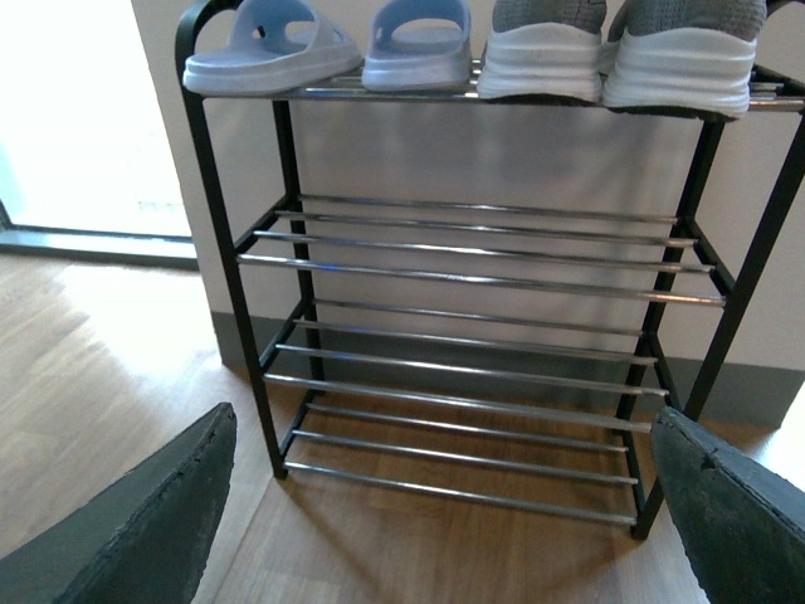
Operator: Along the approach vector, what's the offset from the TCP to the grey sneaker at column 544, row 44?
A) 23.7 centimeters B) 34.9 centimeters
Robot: B) 34.9 centimeters
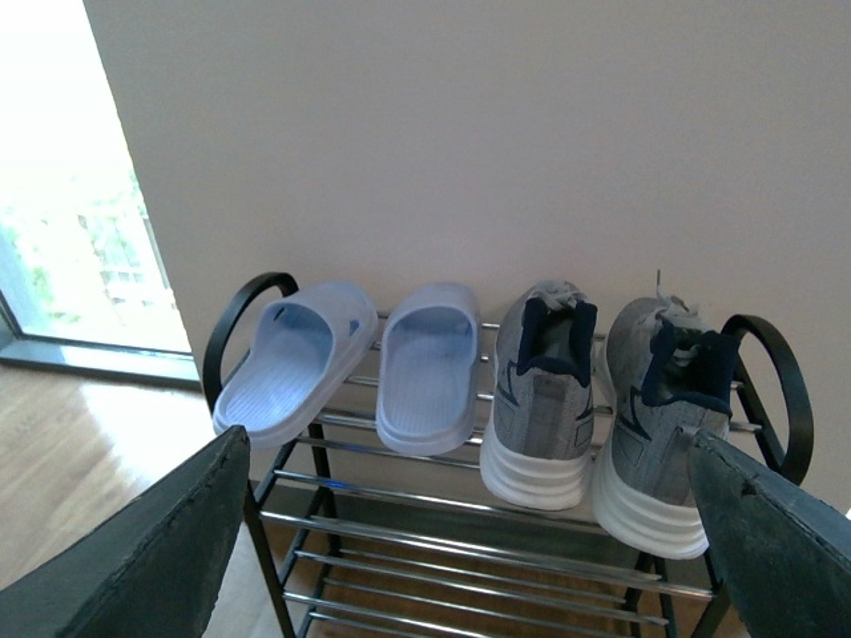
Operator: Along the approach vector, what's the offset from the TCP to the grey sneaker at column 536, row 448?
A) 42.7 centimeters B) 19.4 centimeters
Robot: B) 19.4 centimeters
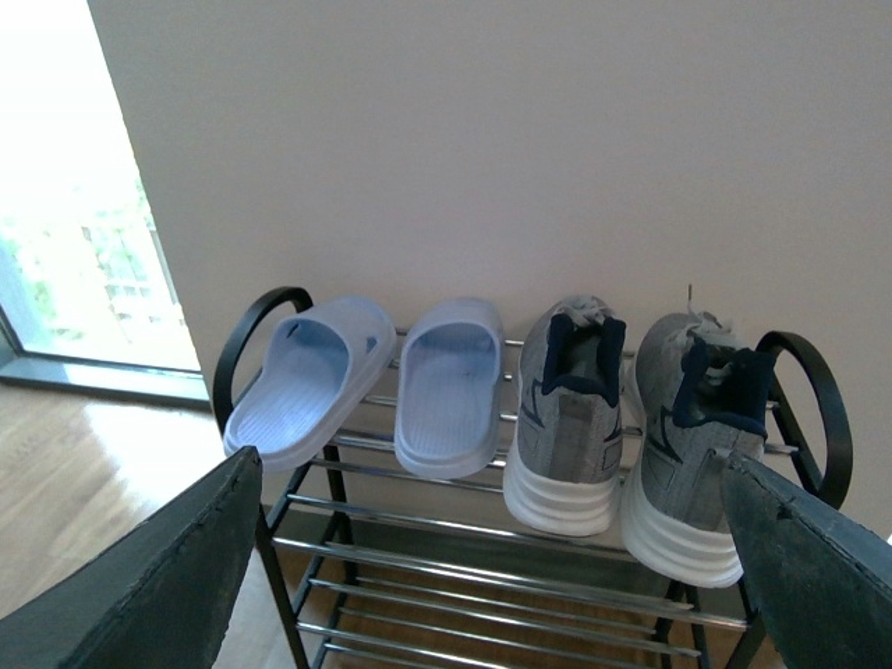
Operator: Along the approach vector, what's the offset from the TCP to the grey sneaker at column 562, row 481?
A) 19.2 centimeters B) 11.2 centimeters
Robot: A) 19.2 centimeters
